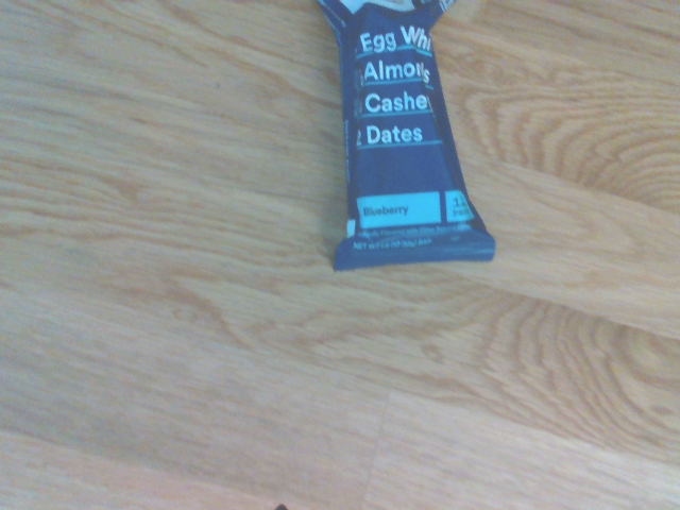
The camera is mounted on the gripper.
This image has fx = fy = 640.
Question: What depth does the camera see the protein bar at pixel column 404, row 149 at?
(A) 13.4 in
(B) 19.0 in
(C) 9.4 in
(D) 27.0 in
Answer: (C) 9.4 in

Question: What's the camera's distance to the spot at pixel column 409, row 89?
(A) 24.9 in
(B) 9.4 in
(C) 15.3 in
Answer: (B) 9.4 in

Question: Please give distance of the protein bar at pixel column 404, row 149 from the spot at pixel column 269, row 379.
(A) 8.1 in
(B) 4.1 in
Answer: (B) 4.1 in

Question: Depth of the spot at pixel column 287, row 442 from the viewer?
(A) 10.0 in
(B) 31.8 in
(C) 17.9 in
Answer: (A) 10.0 in

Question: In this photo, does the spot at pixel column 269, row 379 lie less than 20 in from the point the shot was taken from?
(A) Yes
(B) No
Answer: (A) Yes

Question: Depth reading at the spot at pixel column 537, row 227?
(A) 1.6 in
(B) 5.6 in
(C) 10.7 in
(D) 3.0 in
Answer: (C) 10.7 in

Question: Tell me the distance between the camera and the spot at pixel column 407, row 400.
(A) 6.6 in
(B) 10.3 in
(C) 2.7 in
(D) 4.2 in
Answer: (B) 10.3 in

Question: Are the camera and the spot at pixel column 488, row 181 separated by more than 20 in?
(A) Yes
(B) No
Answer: (B) No

